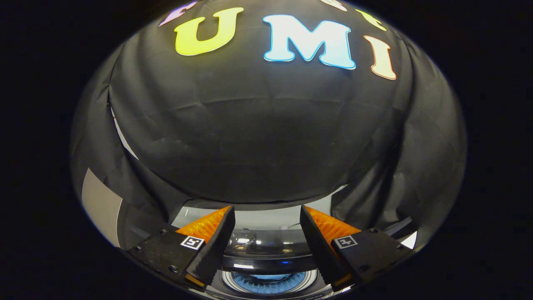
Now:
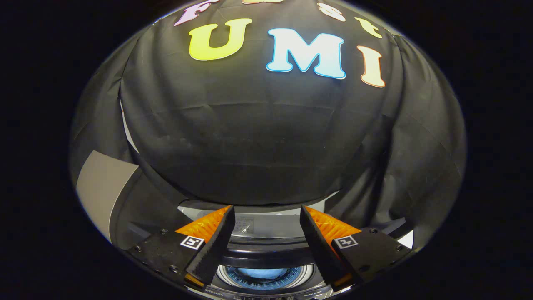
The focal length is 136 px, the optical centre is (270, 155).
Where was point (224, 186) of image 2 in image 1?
[226, 185]
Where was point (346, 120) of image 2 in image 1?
[356, 114]
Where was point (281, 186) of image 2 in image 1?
[286, 184]
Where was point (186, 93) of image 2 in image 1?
[176, 92]
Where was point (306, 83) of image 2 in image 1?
[311, 74]
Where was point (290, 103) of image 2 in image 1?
[294, 96]
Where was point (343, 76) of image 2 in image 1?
[353, 66]
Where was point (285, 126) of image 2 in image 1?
[288, 123]
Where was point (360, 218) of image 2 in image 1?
[367, 216]
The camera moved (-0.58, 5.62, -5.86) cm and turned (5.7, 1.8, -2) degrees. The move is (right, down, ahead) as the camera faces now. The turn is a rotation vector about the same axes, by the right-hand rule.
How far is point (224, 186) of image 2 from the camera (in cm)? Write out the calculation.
In image 1: (226, 185)
Lens distortion: too large to triangulate
Depth by eye ≈ 81.3 cm
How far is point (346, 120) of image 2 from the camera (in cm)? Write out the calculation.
In image 1: (356, 114)
Lens distortion: too large to triangulate
Depth by eye ≈ 59.0 cm
